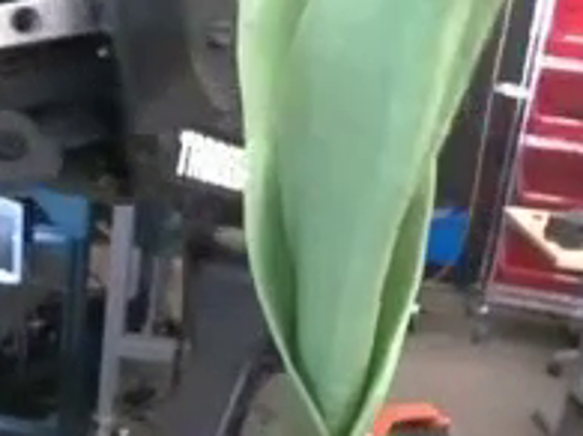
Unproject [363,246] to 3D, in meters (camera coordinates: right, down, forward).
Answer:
(0.007, 0.003, 0.100)

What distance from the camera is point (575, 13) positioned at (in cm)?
415.6

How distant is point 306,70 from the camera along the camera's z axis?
100 millimetres

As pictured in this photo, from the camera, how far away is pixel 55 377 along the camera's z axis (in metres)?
2.719

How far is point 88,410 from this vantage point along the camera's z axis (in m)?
2.712

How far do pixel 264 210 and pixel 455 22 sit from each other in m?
0.027

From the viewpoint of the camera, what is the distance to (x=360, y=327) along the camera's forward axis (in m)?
0.102

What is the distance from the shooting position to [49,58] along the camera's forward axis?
0.742 feet

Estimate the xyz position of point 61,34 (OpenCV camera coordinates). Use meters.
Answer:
(-0.053, -0.041, 0.222)

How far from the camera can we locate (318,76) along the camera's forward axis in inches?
3.92

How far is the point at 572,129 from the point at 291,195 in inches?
164.48

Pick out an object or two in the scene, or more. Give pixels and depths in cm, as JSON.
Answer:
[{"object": "folded green leaf", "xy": [357, 132], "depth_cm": 9.9}]

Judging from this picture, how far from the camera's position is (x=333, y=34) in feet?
0.323
